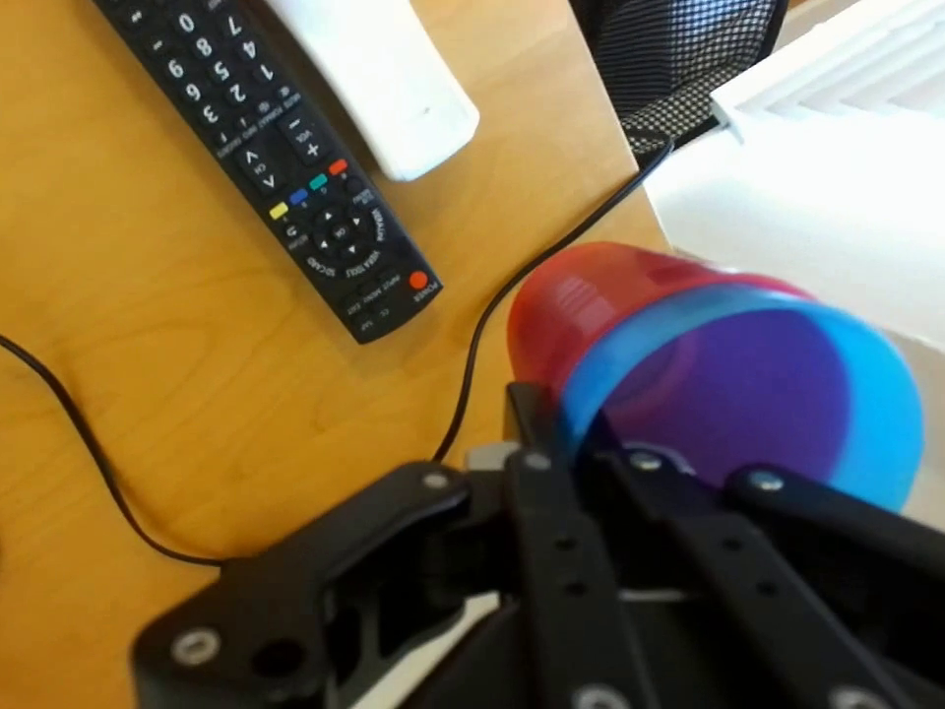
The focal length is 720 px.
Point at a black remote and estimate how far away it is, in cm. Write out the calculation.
Position in the image: (263, 129)
Edges: (229, 177), (317, 109)
Size in pixels = √((317 − 229)² + (177 − 109)²) = 111 px
True size ≈ 4.8 cm
Distance = focal length × true size / size in pixels = 720 × 4.8 / 111 = 31.1 cm
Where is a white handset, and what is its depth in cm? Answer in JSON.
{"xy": [363, 37], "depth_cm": 29.7}
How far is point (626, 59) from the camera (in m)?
0.89
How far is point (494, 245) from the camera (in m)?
0.36
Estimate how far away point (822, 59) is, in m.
0.58
